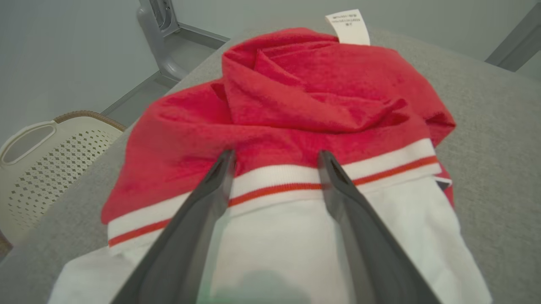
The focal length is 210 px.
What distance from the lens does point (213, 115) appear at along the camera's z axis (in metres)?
0.11

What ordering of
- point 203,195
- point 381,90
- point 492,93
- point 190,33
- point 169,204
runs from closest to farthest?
point 203,195 < point 169,204 < point 381,90 < point 492,93 < point 190,33

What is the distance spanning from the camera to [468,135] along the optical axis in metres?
0.15

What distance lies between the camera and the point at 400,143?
0.09 m

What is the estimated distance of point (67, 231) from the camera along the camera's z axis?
0.11 metres

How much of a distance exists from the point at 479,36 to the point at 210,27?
75.5 centimetres

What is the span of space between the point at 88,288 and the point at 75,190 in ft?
0.24

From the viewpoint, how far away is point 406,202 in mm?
84

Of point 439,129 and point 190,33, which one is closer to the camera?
point 439,129

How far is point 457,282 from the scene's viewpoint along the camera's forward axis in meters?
0.07

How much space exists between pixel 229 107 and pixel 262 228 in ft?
0.22

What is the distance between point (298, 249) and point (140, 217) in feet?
0.24

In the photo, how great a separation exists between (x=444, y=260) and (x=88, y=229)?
171mm

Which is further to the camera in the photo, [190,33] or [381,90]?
[190,33]

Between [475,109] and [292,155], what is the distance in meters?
0.18

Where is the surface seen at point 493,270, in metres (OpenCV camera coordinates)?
(0.114, 0.064, 0.096)

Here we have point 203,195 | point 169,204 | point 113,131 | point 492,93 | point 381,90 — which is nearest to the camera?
point 203,195

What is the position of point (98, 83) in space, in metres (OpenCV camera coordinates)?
(-0.390, -0.138, 0.453)

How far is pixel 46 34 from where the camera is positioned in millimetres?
338

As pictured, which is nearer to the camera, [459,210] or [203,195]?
[203,195]

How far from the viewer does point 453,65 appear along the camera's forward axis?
0.685ft

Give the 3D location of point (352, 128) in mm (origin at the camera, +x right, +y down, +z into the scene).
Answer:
(41, -8, 101)

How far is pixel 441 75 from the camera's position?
7.55 inches
